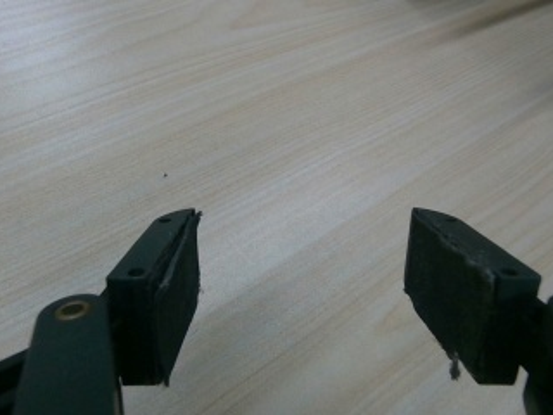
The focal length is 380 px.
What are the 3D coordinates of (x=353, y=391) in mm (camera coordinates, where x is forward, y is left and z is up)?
(131, -27, -65)

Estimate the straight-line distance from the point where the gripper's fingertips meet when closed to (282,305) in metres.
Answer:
0.042

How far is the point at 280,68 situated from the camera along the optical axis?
0.206 metres

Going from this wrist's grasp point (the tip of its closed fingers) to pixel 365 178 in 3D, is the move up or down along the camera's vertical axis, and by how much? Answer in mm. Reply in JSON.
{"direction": "up", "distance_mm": 21}

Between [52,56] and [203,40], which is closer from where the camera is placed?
[52,56]

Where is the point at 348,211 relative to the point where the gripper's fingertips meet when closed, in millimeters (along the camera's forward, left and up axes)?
(54, -23, 6)

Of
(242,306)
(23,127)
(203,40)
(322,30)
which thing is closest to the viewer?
(242,306)

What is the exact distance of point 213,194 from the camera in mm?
161

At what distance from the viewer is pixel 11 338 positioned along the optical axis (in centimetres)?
12.3

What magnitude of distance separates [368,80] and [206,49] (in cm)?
9.2

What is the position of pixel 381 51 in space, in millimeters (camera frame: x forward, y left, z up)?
(227, -63, 95)

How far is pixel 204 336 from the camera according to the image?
133mm

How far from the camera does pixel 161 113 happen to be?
0.585ft

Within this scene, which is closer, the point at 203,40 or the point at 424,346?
the point at 424,346

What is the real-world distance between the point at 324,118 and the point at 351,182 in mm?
39

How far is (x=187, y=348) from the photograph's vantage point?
0.425 ft

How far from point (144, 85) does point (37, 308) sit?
0.112m

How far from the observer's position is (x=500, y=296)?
6.9cm

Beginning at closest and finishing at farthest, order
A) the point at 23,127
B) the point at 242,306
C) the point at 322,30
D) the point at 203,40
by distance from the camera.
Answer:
the point at 242,306
the point at 23,127
the point at 203,40
the point at 322,30

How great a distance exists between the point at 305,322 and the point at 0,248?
0.380 ft

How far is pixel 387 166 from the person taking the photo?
0.603ft

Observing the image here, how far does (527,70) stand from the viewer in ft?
0.790

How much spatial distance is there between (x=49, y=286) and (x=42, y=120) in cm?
7.9

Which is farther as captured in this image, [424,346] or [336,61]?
[336,61]

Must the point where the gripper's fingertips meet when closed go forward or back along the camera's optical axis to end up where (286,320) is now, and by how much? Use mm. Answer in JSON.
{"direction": "forward", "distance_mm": 26}

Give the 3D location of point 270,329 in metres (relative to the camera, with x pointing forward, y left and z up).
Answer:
(0.137, 0.002, -0.045)
